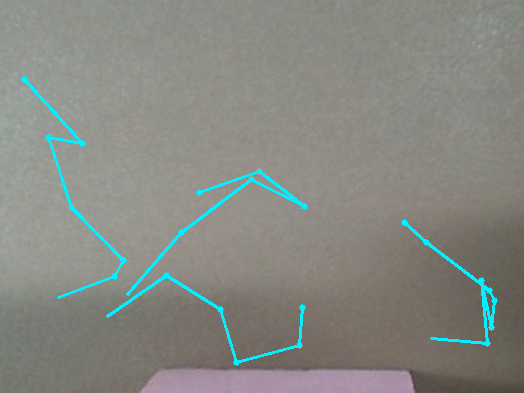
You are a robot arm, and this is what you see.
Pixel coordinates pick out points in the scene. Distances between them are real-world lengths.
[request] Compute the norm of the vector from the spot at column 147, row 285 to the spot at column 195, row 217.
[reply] 0.021 metres
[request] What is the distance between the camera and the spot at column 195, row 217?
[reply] 0.164 metres
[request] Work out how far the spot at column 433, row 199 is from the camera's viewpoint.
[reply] 0.158 metres
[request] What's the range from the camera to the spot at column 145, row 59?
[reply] 0.164 metres
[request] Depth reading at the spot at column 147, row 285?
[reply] 0.165 metres
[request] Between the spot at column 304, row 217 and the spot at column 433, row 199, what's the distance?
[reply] 0.031 metres
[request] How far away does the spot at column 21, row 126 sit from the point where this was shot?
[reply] 0.167 metres
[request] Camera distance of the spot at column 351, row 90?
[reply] 0.160 metres
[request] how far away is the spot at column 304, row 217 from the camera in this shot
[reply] 0.161 metres
